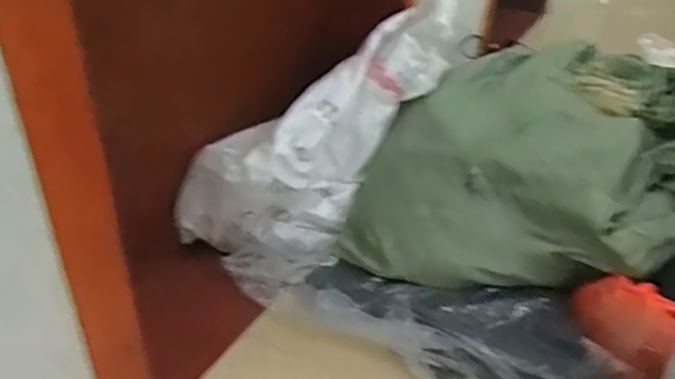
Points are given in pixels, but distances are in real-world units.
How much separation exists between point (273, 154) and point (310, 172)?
0.102 meters

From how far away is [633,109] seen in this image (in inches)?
50.14

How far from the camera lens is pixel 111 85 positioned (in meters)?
0.894

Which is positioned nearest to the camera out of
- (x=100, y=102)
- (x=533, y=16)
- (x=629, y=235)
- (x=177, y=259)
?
(x=100, y=102)

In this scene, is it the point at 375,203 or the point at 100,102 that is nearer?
the point at 100,102

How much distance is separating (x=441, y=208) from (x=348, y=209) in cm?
20.5

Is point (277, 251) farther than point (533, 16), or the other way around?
point (533, 16)

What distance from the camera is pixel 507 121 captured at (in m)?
1.164

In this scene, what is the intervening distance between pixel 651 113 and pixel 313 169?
69.7 centimetres

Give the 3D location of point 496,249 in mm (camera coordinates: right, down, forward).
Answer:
(276, 103, 1072)

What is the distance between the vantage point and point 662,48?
5.629 ft

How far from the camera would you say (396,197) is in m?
1.155

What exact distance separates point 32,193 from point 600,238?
84.7cm

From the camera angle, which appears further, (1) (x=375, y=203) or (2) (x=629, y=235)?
(1) (x=375, y=203)

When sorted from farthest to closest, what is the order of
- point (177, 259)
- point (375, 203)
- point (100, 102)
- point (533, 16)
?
1. point (533, 16)
2. point (177, 259)
3. point (375, 203)
4. point (100, 102)

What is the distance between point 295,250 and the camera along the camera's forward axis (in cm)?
123.7

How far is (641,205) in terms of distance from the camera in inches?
45.60

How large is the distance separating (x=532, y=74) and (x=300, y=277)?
65.2 centimetres

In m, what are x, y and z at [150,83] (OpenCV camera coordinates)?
(-0.288, -0.164, 0.950)

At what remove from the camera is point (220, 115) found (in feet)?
3.733

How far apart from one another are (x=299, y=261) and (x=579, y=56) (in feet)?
2.599

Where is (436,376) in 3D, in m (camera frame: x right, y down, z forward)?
(0.165, 0.313, 1.040)

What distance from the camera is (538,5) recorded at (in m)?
2.367
